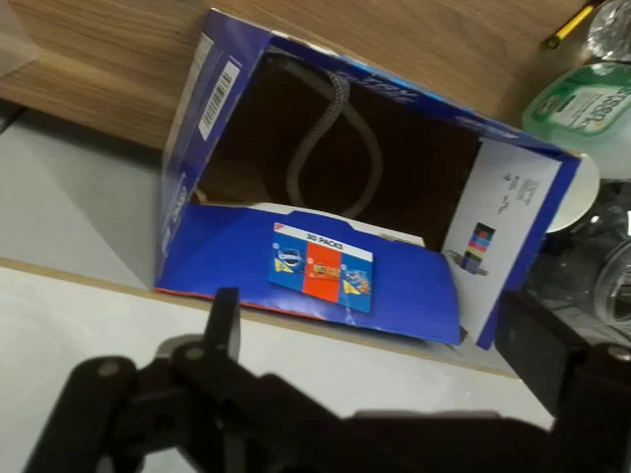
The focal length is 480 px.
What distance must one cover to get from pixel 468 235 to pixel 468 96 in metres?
0.229

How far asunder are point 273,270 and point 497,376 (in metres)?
0.212

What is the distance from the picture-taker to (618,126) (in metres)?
0.486

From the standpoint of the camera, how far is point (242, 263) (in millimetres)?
322

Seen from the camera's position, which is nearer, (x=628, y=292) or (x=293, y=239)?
(x=293, y=239)

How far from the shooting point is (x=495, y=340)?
0.167 meters

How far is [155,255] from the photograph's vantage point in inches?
12.71

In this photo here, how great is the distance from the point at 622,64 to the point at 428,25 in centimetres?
22.1

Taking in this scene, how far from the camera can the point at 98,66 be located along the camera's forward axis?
0.425m

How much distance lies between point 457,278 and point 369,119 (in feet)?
0.694

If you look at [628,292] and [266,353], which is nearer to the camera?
[266,353]

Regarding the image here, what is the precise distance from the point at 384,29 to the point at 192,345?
45.7cm

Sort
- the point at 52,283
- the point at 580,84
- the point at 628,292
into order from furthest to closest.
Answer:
the point at 628,292
the point at 580,84
the point at 52,283

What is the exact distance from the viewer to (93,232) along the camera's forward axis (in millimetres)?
320

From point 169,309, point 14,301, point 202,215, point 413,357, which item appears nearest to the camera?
point 14,301

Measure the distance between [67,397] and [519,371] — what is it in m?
0.126

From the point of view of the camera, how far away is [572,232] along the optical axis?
0.573 metres

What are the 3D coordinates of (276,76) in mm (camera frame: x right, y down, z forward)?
(-40, -160, 481)

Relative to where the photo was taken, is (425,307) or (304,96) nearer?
(425,307)

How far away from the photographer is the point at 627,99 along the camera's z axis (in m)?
0.493

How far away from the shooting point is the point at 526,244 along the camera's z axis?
0.365m

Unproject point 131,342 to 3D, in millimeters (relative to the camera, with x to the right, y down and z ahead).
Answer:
(-93, 54, 237)

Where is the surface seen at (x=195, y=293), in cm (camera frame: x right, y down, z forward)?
(-7.5, 3.6, 29.7)
